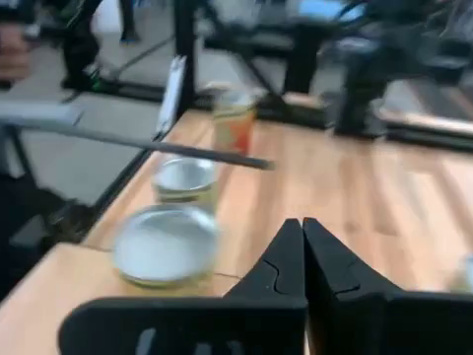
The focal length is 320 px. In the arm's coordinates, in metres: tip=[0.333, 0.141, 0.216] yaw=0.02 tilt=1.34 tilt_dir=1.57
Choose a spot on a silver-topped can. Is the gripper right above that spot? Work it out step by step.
Silver-topped can: pixel (183, 181)
Going straight down, the gripper lands: below the picture
Offset right in the picture ≈ -0.087 m
Offset up in the picture ≈ 0.197 m
Picture right, in the arm's axes = (cos(yaw), sin(yaw)) = (cos(0.02), sin(0.02)) = (1.000, 0.020)
Picture up, in the arm's axes = (-sin(yaw), cos(yaw)) = (-0.020, 1.000)
Move = offset right * picture right + offset up * picture up = -0.087 * (1.000, 0.020) + 0.197 * (-0.020, 1.000) = (-0.091, 0.195) m
Target = tip + move = (0.333, 0.141) + (-0.091, 0.195) = (0.242, 0.336) m
Length of the move = sqrt((-0.091)^2 + 0.195^2) = 0.215 m
Lined up (within 0.02 m)? 0.215 >= 0.02, so no
